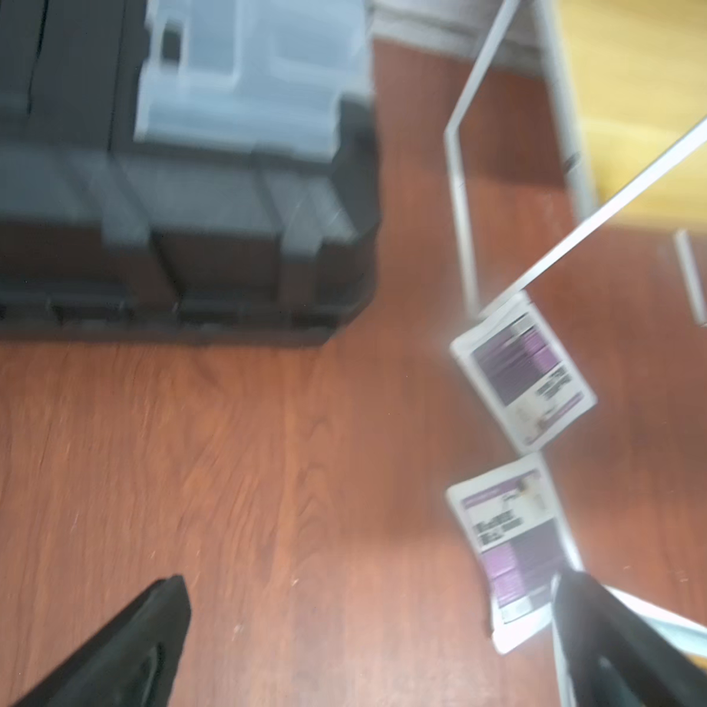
Advance the TCP 7.2 inches along its approach direction: would it remain short of the black toolbox at pixel 4,222? Answer in JSON. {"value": false}
Is the black toolbox at pixel 4,222 left or right of the gripper, and by how much? Report lengths in inches. Answer in JSON. Use signs: + is right. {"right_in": -5.6}
In the picture from the camera on the wrist, what's the up/down difference between the black toolbox at pixel 4,222 and the gripper's direction line? Report lengths in inches. Answer in JSON. Use signs: + is down. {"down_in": -2.5}
